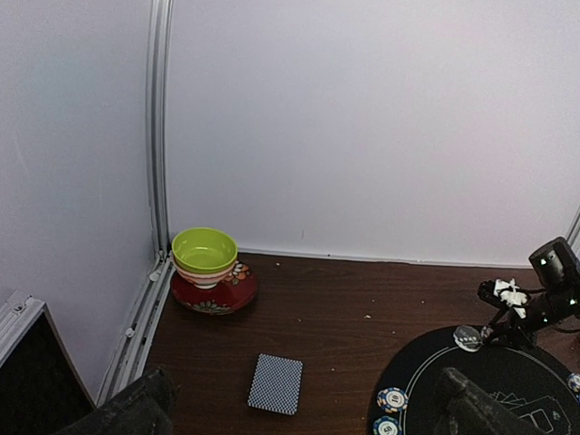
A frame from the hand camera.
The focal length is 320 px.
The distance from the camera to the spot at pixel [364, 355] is 18.0 in.
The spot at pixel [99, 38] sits 12.0 in from the camera.
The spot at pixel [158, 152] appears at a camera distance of 22.2 in.
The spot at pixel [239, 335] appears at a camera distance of 18.4 in.
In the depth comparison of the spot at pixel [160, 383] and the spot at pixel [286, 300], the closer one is the spot at pixel [160, 383].
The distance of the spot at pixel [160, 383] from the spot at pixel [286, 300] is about 18.7 in.
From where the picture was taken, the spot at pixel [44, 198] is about 10.2 in away.
